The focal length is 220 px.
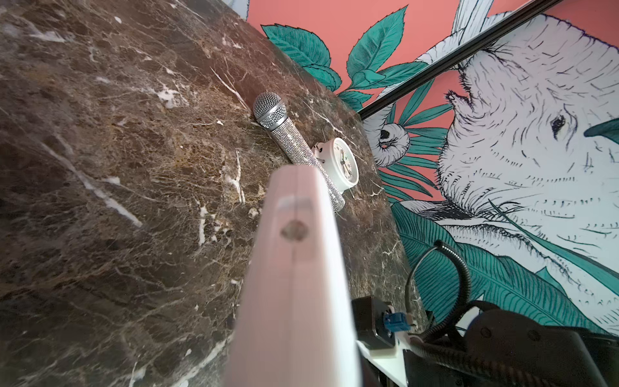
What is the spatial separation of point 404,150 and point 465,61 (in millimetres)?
326

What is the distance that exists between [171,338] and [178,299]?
1.07 inches

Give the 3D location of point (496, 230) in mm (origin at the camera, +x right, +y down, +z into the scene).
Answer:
(577, 122, 644)

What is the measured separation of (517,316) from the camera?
6.12 inches

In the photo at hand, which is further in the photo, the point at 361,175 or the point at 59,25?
the point at 361,175

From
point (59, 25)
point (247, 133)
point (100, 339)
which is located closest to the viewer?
point (100, 339)

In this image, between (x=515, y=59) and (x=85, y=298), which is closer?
(x=85, y=298)

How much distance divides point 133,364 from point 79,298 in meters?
0.057

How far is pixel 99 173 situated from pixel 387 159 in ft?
2.804

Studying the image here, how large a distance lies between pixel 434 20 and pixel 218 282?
79.8 centimetres

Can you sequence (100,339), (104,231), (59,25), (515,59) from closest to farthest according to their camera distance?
1. (100,339)
2. (104,231)
3. (59,25)
4. (515,59)

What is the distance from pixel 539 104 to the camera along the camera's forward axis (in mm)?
609

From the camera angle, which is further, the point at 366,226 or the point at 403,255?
the point at 403,255

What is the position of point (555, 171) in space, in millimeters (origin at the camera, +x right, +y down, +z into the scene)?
(676, -38, 581)

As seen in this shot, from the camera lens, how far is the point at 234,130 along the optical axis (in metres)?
0.311

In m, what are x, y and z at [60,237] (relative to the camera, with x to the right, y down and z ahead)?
(-0.167, 0.033, 0.150)

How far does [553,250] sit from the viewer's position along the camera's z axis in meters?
0.572

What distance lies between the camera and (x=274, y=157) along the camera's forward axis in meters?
0.359

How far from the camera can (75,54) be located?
7.55 inches

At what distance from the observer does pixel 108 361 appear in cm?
14.7

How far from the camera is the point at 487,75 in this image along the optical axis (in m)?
0.689

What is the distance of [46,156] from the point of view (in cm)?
15.7

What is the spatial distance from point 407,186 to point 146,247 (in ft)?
2.679
